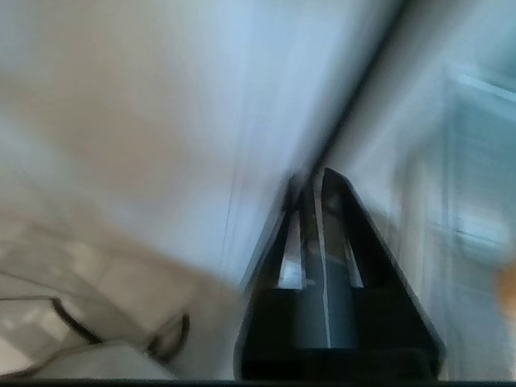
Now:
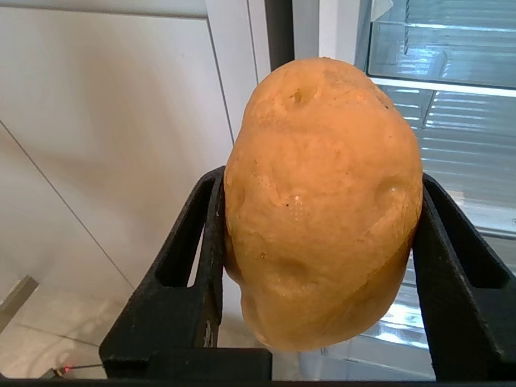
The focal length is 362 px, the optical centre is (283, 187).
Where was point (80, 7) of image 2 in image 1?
out of view
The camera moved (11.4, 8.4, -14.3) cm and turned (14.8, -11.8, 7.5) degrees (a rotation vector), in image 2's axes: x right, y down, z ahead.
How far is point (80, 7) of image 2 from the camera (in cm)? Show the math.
Match in image 1: out of view, so can't triangulate
Depth by eye ≈ 44.8 cm
